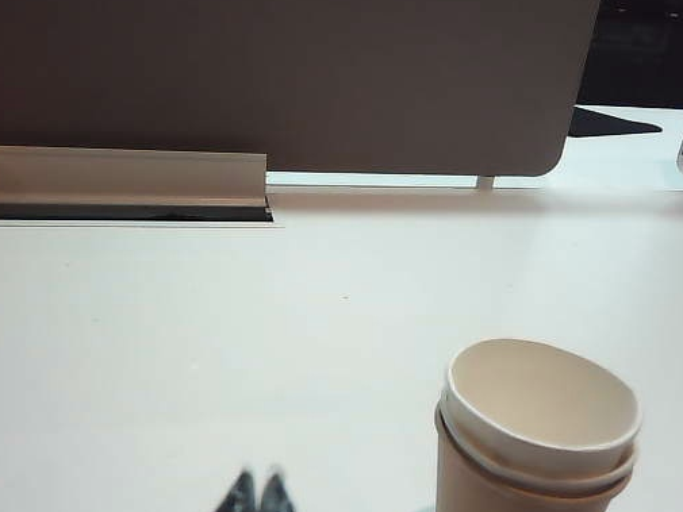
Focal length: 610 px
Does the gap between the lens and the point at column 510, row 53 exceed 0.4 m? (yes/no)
Yes
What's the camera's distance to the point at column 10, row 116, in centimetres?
69.1 cm
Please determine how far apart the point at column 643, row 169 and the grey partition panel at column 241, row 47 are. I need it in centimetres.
70.6 cm
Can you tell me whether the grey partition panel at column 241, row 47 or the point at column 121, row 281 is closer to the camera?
The point at column 121, row 281
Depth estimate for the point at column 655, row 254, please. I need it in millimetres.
697 mm
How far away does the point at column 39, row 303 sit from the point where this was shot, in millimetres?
484 mm
